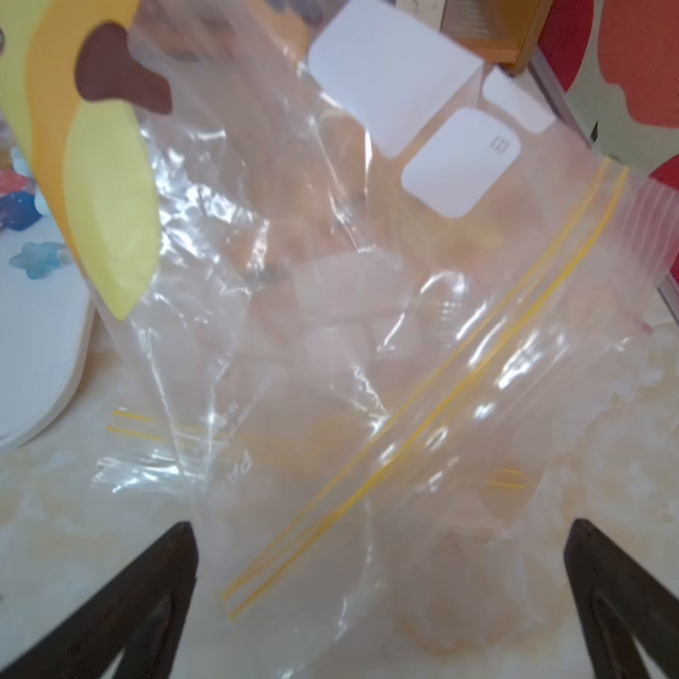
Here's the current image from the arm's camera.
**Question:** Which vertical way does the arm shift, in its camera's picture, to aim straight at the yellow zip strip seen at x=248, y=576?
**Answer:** down

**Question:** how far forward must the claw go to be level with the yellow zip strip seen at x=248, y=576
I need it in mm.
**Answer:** 30 millimeters

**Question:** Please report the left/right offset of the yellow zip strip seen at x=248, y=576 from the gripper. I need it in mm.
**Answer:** left 51 millimeters

